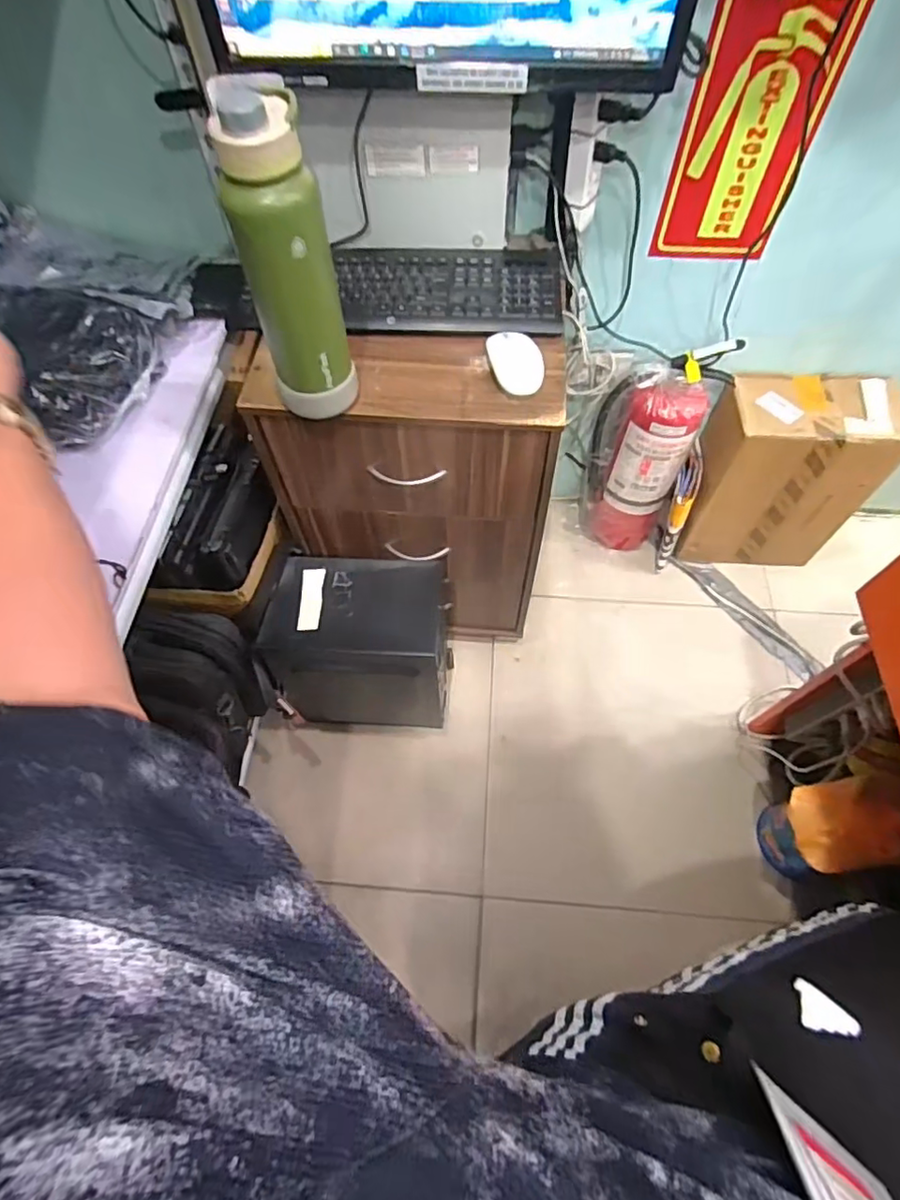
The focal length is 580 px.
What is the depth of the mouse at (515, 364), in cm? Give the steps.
Edges: (515, 332), (515, 397)
True span ≈ 8.1 cm
Span in pixels = 397 - 332 = 65 px
Distance = focal length · true span / span in pixels = 580 · 8.1 / 65 = 72.3 cm
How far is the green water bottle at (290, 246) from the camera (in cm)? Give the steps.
Edges: (239, 76), (326, 419)
True span ≈ 35.6 cm
Span in pixels = √((326 - 239)² + (419 - 76)²) = 354 px
Distance = focal length · true span / span in pixels = 580 · 35.6 / 354 = 58.3 cm
